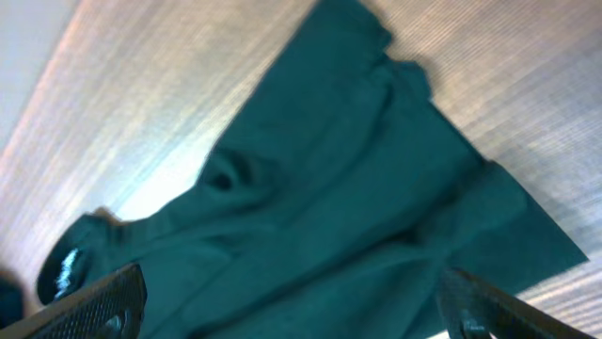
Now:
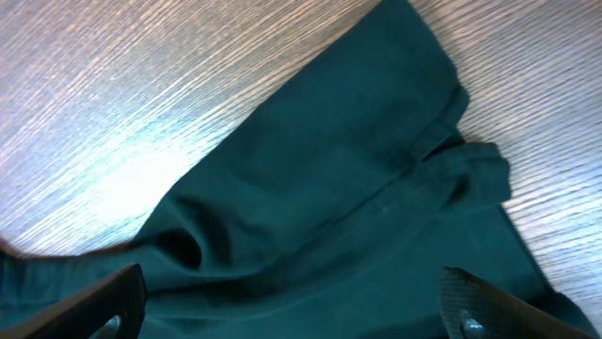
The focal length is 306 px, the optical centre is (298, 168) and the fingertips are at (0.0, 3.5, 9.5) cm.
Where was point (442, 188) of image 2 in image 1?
[377, 94]
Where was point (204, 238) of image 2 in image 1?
[234, 173]
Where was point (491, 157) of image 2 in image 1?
[407, 67]
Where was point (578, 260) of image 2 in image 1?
[503, 137]
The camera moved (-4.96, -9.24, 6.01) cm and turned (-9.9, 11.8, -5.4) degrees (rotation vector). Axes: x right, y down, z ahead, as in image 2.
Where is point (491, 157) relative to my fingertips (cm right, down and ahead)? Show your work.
In image 1: (407, 67)
Lens distortion: small
Corrected for the turn = (407, 67) rotated by (9.9, -11.8, 5.4) degrees = (357, 20)
Disparity in y = 20 - 157 = -137 px
Pixels from centre = 20 - 168 = -148 px
Depth = (focal length × move down - pixels from centre × move ahead) / disparity = (306 × (-9.24) - (-148) × 6.01) / (-137) = (-2827.44 - (-889.48)) / (-137) = -1937.96 / (-137) = 14.1 cm
Right of the camera = (x - centre x) × depth / focal length = (491 - 298) × 14.1 / 306 = 8.9 cm
Down from the camera = (y - centre y) × depth / focal length = (157 - 168) × 14.1 / 306 = -0.5 cm
Offset = (right, down, depth) - fingertips = (8.9, -0.5, 14.1) - (0.0, 3.5, 9.5) = (8.9, -4.0, 4.6) cm
Is that point where the fingertips would close? no
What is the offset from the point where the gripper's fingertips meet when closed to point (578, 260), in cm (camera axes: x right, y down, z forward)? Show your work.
In image 1: (503, 137)
Lens distortion: small
Corrected for the turn = (503, 137) rotated by (9.9, -11.8, 5.4) degrees = (430, 104)
Disparity in y = 104 - 260 = -156 px
Pixels from centre = 104 - 168 = -64 px
Depth = (focal length × move down - pixels from centre × move ahead) / disparity = (306 × (-9.24) - (-64) × 6.01) / (-156) = (-2827.44 - (-384.64)) / (-156) = -2442.8 / (-156) = 15.7 cm
Right of the camera ≈ 14.6 cm
Down from the camera ≈ 4.7 cm
Offset = (right, down, depth) - fingertips = (14.6, 4.7, 15.7) - (0.0, 3.5, 9.5) = (14.6, 1.2, 6.2) cm
Is that point where the fingertips would close? no
